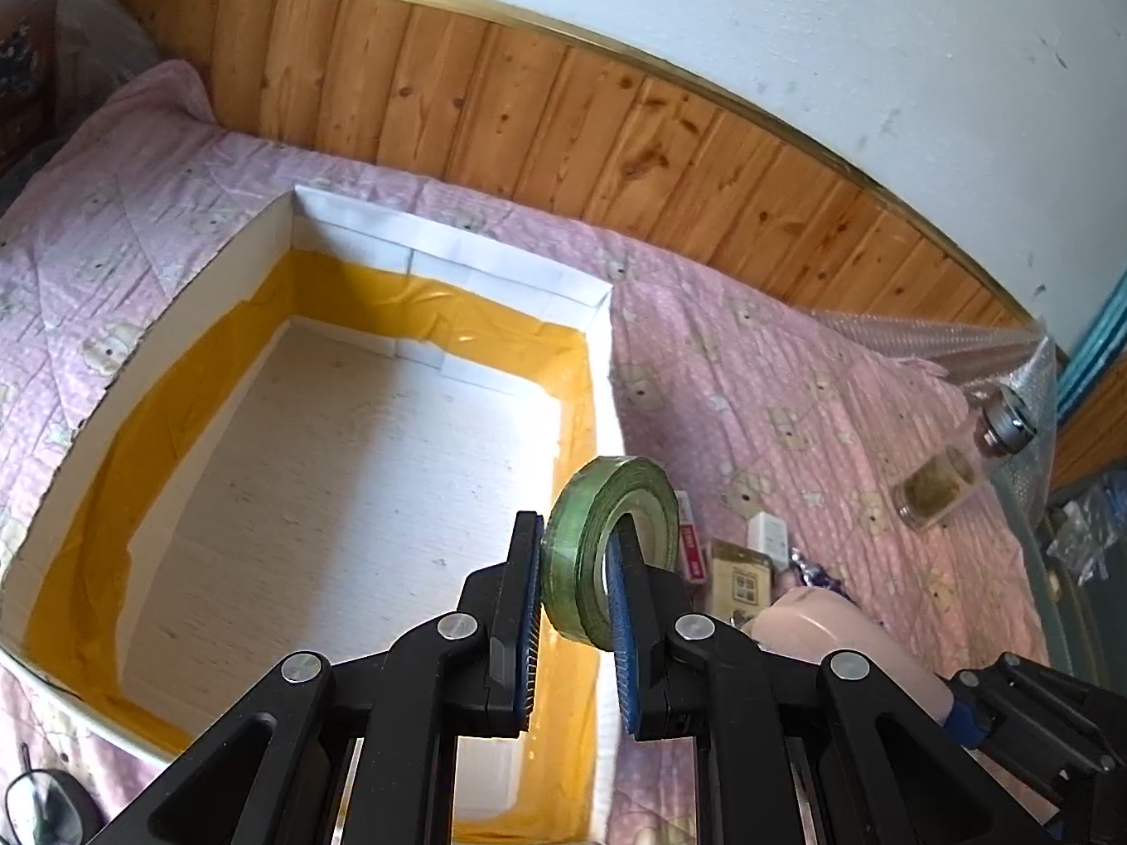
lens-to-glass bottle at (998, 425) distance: 38 centimeters.
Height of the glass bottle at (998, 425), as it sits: 17 centimeters.
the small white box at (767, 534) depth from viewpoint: 36 centimeters.
